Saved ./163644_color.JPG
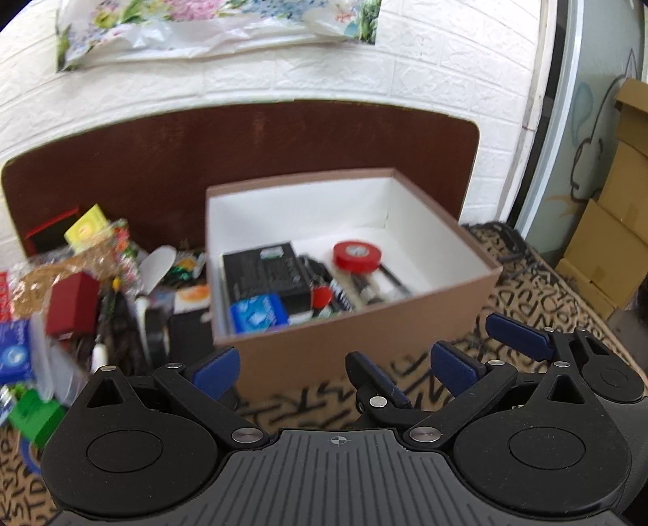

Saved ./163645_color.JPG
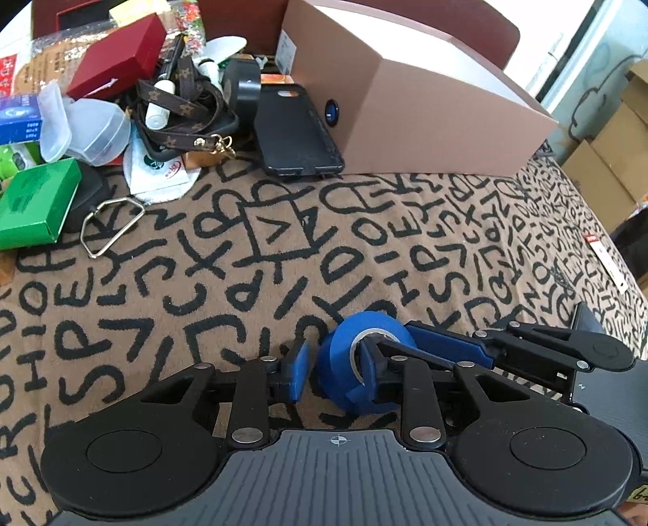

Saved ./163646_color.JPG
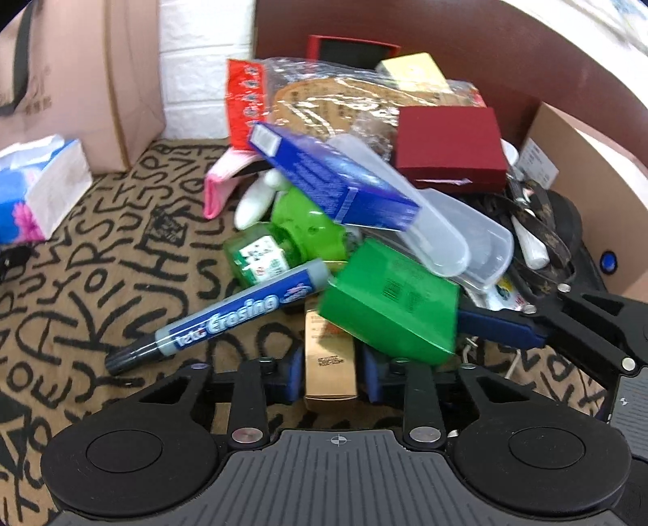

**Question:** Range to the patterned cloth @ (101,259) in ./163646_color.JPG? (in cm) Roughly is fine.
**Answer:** 18 cm

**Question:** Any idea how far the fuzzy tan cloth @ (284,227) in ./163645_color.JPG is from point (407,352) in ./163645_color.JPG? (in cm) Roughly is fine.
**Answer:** 12 cm

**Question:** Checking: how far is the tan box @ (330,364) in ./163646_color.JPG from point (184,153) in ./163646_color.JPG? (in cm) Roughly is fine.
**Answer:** 30 cm

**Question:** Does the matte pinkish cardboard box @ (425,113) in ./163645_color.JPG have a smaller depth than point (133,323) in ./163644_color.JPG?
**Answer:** yes

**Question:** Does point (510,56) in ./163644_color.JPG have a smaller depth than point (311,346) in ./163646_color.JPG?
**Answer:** no

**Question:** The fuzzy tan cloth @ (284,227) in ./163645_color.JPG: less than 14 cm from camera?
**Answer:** no

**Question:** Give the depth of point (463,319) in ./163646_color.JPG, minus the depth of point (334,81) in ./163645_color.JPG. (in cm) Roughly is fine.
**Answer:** -8 cm

